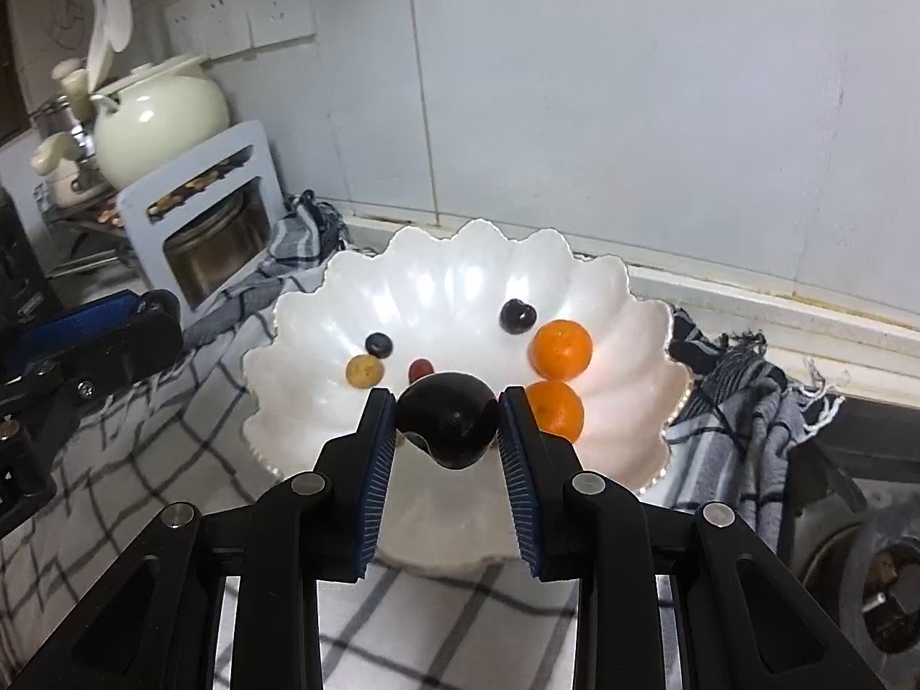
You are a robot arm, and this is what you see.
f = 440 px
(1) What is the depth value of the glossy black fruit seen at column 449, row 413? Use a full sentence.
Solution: In this image, the depth of the glossy black fruit seen at column 449, row 413 is roughly 4.5 in.
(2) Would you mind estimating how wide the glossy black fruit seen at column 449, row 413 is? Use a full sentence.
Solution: The physical width of the glossy black fruit seen at column 449, row 413 comes out to 1.1 in.
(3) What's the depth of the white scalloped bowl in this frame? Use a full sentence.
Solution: Measured from the camera, the white scalloped bowl is 14.6 in away.
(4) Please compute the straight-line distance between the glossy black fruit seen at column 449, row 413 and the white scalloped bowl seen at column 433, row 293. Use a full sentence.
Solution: In the real scene, the glossy black fruit seen at column 449, row 413 and the white scalloped bowl seen at column 433, row 293 are separated by 10.2 in, point to point.
